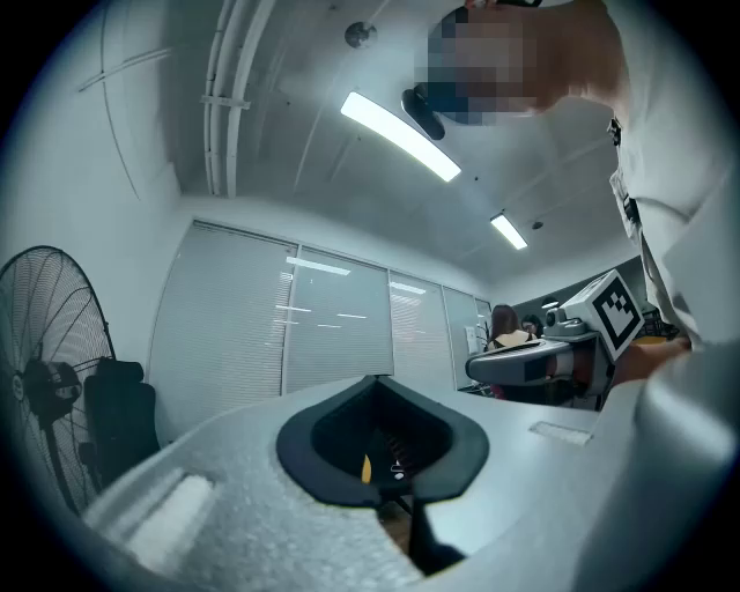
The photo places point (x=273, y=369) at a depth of 1.23 m.
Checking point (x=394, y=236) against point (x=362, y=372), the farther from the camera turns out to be point (x=394, y=236).
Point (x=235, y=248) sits 1.35 m from the camera.
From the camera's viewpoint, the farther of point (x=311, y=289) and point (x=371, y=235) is point (x=371, y=235).
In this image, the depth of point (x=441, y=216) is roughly 3.00 m.
